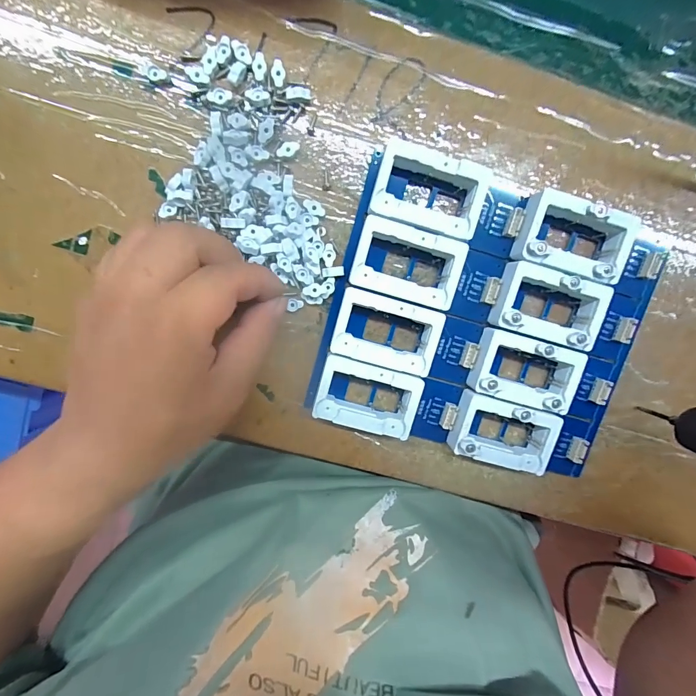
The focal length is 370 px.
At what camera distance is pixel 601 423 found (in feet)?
0.810

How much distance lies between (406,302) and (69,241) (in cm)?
20.0

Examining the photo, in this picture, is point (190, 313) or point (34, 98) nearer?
point (190, 313)

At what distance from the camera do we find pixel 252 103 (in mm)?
207

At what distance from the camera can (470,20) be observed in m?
0.211

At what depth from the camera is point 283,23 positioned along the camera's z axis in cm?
20.7

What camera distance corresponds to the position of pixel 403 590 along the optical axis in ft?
0.716

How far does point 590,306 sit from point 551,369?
0.045 m

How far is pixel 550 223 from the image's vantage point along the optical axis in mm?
227

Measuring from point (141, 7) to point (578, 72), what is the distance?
0.248m

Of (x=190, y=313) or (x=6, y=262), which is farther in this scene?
(x=6, y=262)

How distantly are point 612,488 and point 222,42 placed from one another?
370mm

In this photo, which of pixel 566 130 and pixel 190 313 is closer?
pixel 190 313

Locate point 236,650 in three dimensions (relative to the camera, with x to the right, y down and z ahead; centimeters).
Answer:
(-5.2, 14.0, 17.3)

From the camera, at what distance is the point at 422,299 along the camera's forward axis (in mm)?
219

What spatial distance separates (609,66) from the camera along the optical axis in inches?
8.62

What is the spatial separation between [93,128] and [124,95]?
0.085 feet

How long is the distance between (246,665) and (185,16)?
13.06 inches

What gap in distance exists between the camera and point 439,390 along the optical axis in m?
0.241

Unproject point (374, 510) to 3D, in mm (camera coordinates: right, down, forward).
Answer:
(17, 103, 237)

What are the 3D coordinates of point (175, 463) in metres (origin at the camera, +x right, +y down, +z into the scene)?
(-0.081, 0.054, 0.174)
